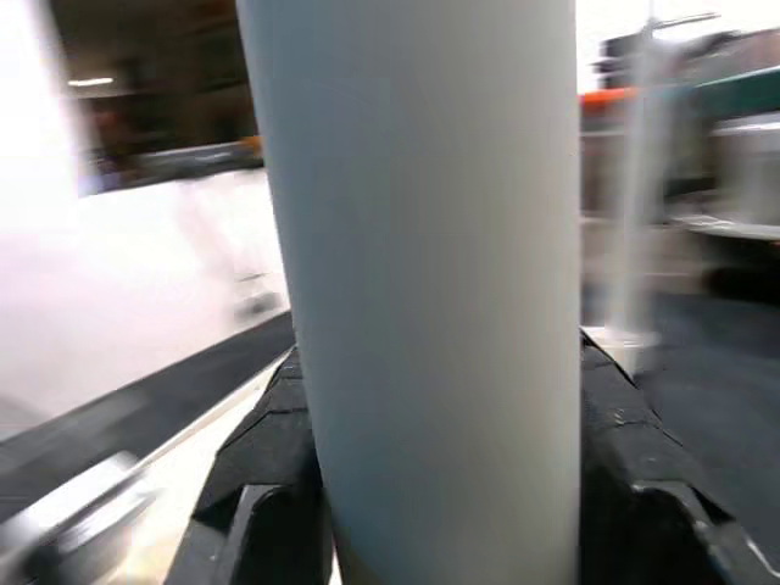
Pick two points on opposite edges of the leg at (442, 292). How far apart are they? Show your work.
Actual size ≈ 3.6 cm
Endpoints: (290, 292), (578, 292)
Apparent size = 578 - 290 = 288 px
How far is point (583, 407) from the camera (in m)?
0.068
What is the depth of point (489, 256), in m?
0.056
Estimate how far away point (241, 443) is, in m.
0.065
